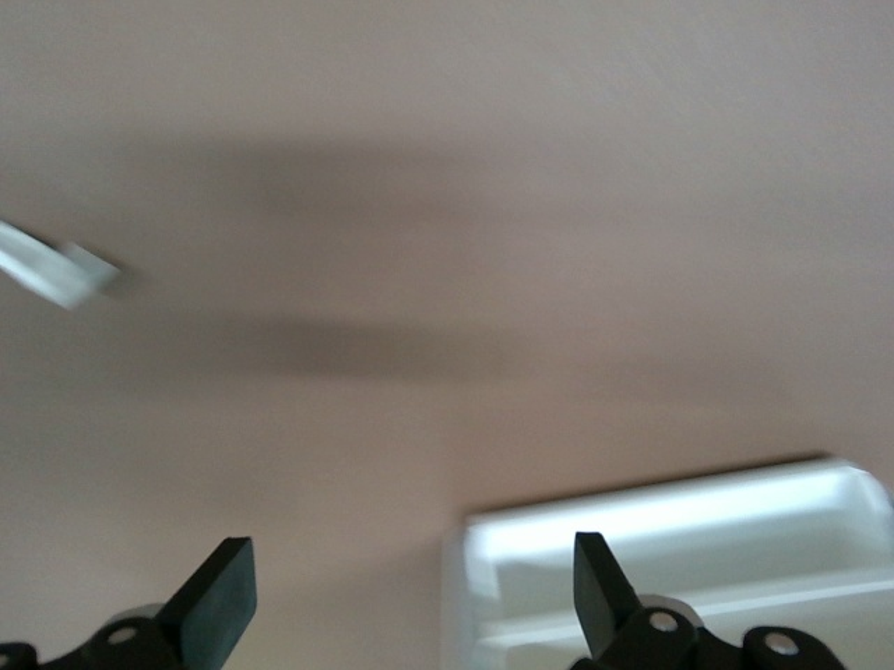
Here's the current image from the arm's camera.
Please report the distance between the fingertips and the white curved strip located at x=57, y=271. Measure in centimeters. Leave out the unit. 25.9
